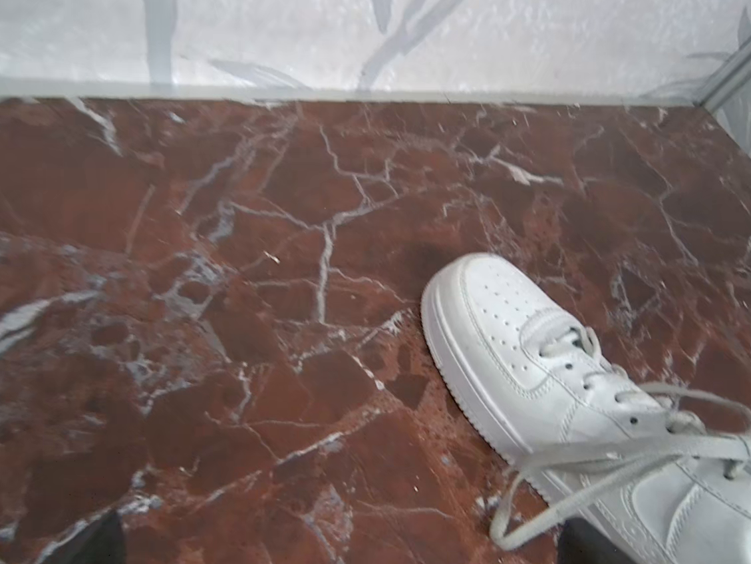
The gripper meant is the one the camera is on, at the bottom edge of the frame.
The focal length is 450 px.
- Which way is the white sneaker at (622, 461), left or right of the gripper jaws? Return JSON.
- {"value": "right"}
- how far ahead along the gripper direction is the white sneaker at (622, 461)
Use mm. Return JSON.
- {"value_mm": 101}
